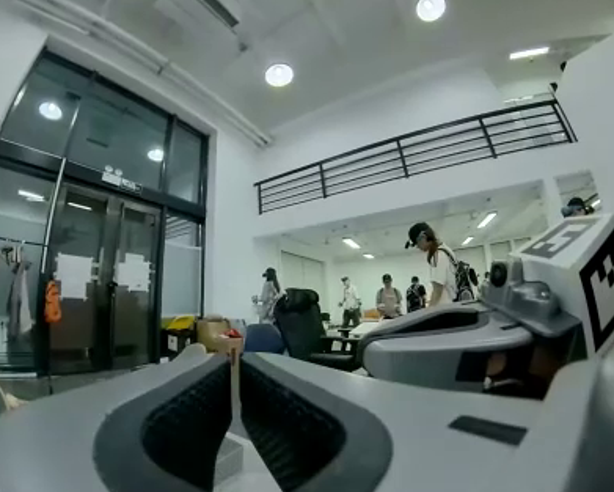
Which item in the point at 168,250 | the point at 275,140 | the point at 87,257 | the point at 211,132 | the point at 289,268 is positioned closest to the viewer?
the point at 87,257

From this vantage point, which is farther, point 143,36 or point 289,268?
point 289,268

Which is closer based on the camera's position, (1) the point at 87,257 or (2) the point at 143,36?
(1) the point at 87,257

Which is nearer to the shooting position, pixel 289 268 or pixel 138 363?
pixel 138 363

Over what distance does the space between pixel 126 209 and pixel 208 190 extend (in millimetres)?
1820

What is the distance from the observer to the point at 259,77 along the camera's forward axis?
185.64 inches

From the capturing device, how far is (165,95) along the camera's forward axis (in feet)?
10.979

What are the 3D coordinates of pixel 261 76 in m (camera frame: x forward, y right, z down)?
(4.689, -0.846, -3.919)

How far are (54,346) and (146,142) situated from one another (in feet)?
11.778

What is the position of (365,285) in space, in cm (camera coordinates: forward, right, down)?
(812.0, 195.8, 130.2)

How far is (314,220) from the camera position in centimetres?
483.3

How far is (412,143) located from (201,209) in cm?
419.9

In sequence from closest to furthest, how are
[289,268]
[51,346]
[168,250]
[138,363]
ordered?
[51,346]
[138,363]
[168,250]
[289,268]

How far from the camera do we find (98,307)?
2300 millimetres

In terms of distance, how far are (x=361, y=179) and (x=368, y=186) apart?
0.191m

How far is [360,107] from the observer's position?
4849 mm

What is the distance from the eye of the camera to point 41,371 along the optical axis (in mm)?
1460

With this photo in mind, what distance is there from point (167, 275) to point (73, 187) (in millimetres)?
2042

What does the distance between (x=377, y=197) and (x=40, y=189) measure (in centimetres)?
527.6

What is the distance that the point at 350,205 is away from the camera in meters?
4.587

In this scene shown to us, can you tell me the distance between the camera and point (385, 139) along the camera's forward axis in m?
4.518

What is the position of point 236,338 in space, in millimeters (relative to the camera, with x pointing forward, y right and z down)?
(3399, -1029, 1445)

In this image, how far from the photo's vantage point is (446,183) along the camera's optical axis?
12.991ft
